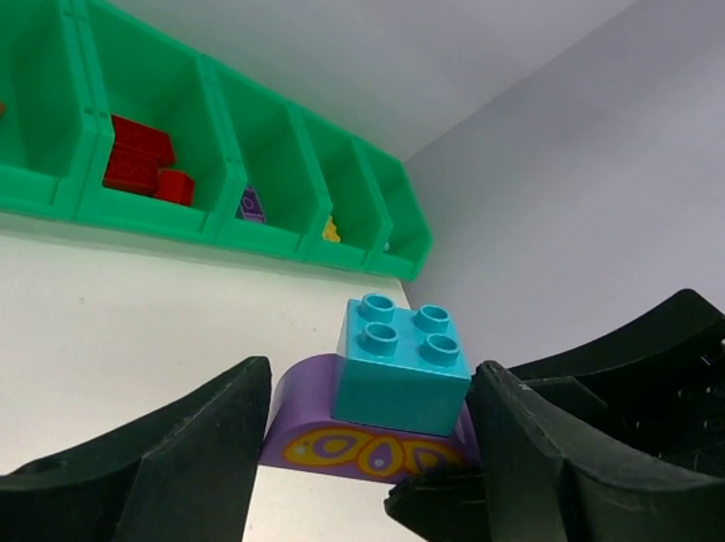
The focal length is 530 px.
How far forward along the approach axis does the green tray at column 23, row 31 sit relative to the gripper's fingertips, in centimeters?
32.8 centimeters.
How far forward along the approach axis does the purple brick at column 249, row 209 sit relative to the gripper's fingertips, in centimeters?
33.7 centimeters.
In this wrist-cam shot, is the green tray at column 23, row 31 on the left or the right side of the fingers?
Left.
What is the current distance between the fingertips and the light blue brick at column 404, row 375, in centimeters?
2.8 centimeters.
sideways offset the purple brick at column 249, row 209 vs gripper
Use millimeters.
Left by 138 millimeters.
